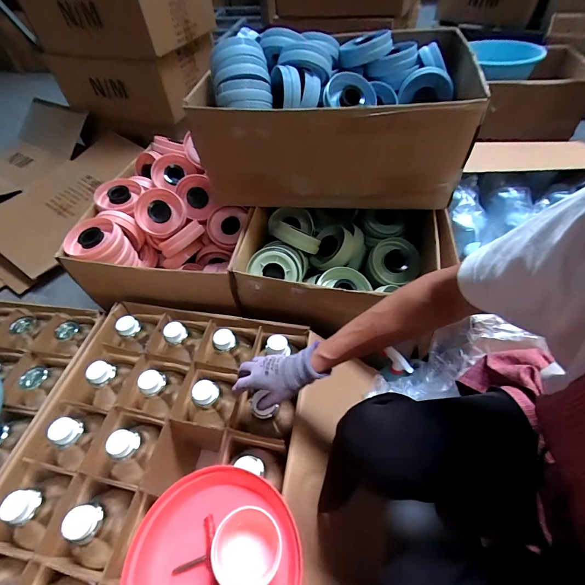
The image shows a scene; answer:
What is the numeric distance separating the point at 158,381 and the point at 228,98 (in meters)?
0.652

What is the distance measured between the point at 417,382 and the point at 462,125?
53.6 centimetres

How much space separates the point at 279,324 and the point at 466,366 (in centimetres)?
38.8

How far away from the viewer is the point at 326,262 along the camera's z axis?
33.83 inches

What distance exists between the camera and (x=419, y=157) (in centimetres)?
65.6

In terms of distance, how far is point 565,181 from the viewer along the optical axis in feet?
2.867

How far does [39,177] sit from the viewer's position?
4.977 feet

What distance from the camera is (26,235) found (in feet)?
4.200

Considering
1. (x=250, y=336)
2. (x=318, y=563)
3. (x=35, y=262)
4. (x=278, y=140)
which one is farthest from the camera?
(x=35, y=262)

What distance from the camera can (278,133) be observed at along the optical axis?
0.688 metres

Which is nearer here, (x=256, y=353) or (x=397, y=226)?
(x=256, y=353)

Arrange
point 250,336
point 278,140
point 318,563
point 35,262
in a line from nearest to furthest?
point 318,563 → point 278,140 → point 250,336 → point 35,262

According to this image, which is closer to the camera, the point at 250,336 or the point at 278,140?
the point at 278,140

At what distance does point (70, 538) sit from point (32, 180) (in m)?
1.622

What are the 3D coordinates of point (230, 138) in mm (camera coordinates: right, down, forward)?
(-142, -354, 726)

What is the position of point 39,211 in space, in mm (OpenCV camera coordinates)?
(-1077, -347, 1348)

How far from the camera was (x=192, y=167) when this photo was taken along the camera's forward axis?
3.173 ft

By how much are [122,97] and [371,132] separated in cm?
149.6

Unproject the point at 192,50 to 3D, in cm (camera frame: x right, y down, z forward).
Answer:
(-54.2, -131.2, 171.5)

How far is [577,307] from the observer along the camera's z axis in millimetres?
233

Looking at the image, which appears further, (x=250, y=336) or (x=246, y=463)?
(x=250, y=336)

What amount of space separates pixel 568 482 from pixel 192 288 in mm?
700

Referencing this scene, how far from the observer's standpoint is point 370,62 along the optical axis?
815 millimetres
